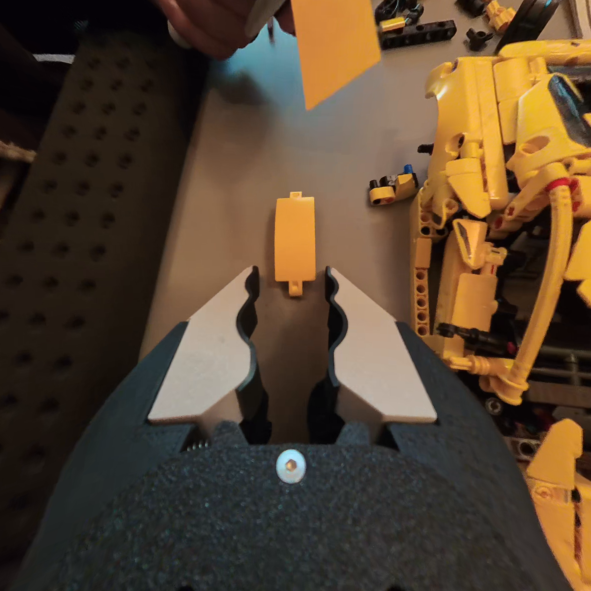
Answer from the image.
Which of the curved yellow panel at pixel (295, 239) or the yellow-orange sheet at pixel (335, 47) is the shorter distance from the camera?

the yellow-orange sheet

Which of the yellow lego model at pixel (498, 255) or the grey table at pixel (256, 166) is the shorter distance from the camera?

the yellow lego model

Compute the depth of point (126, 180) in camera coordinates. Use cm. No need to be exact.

16 cm

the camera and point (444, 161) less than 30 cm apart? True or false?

true

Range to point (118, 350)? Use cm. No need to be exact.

14 cm

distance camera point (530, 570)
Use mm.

40 mm

